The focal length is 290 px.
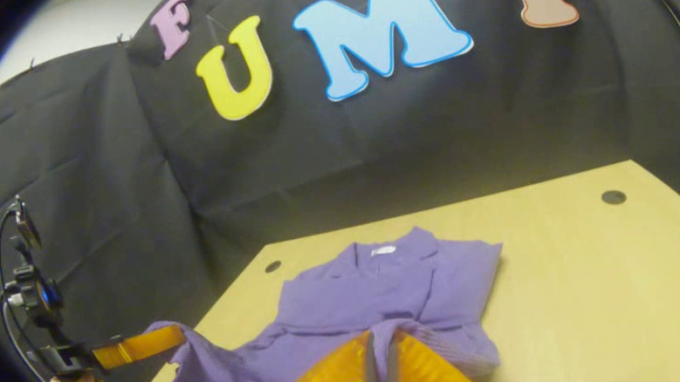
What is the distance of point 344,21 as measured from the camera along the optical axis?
1.664ft

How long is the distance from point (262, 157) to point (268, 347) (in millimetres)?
580

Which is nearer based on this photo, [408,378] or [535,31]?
[408,378]

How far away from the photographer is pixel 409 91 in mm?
525

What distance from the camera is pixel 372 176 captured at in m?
0.663

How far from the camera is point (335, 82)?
594mm

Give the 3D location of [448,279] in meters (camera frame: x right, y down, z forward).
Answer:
(0.153, 0.143, 0.361)

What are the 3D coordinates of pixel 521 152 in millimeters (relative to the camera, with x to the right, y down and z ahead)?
(372, -100, 492)

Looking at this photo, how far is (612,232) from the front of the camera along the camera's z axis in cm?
27.4

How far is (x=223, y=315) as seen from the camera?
1.934ft

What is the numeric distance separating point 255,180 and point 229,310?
44.0 centimetres

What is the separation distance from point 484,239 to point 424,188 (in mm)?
218

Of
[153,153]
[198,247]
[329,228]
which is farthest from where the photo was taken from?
[198,247]

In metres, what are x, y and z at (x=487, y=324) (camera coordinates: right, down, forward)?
(0.177, 0.185, 0.273)

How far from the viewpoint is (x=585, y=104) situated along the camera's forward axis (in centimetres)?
38.2

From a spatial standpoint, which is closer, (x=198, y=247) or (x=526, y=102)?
(x=526, y=102)

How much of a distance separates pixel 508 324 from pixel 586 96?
518 millimetres

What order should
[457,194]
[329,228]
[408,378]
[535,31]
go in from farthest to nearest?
[329,228] > [457,194] > [535,31] > [408,378]

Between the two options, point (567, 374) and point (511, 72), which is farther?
point (511, 72)

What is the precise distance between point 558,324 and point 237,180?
91.2 cm

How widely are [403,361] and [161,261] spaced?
3.903 ft

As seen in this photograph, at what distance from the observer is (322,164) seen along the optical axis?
71.0 cm

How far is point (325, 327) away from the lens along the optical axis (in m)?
0.378
